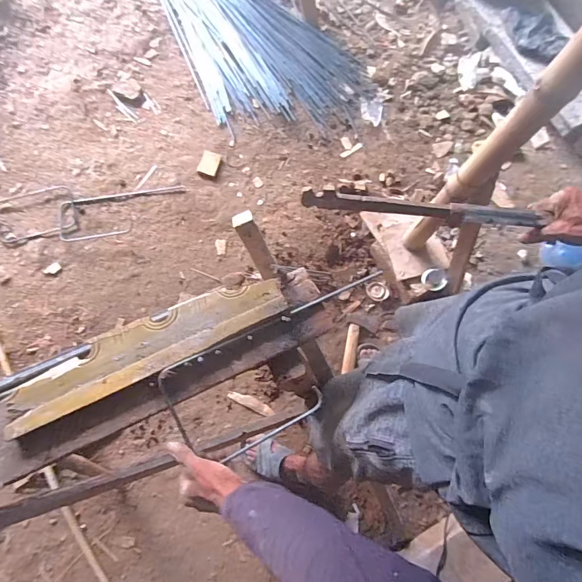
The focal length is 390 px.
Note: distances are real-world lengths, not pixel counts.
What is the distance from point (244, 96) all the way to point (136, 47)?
53.7 centimetres

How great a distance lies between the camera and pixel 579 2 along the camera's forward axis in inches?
74.16

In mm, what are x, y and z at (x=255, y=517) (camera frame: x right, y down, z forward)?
(-41, 261, 451)

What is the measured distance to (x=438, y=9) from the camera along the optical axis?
195.6 centimetres

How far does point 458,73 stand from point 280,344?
1.890 meters

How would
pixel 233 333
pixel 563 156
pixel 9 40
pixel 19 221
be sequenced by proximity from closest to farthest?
1. pixel 233 333
2. pixel 19 221
3. pixel 9 40
4. pixel 563 156

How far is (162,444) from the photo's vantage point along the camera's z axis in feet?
4.418

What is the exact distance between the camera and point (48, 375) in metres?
0.592

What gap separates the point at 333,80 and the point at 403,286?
3.274 ft

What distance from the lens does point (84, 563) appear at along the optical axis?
1270 millimetres

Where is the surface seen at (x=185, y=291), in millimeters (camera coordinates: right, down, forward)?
(-383, 2, 1419)

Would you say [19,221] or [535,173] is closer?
[19,221]

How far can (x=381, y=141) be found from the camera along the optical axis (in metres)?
1.719

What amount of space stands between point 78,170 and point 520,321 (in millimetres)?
1601

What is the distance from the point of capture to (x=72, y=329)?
4.575 ft

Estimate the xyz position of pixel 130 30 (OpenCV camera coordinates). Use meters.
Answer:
(-0.724, -1.173, 1.768)

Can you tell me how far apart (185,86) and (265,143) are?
1.416 ft

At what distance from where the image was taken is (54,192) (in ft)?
4.790

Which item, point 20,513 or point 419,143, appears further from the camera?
point 419,143

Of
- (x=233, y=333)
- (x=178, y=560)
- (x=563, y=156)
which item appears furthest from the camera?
(x=563, y=156)

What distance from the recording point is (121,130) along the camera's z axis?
1.575 metres

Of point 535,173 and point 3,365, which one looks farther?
point 535,173

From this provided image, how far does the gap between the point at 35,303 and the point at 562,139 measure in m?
2.327
